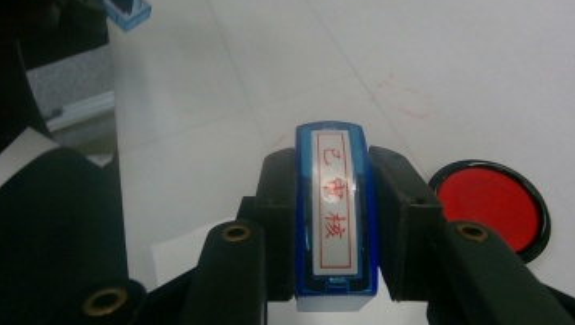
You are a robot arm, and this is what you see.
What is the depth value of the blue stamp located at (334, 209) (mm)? Depth: 88 millimeters.
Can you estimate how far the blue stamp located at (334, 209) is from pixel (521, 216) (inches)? Roughly 6.4 inches.
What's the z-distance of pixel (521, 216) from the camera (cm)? I'd estimate 19.4 centimeters.
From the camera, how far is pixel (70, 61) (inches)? Depth: 57.1 inches.
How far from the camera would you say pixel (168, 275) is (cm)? The camera is 21.3 centimeters from pixel (168, 275).
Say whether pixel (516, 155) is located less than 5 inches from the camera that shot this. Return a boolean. False
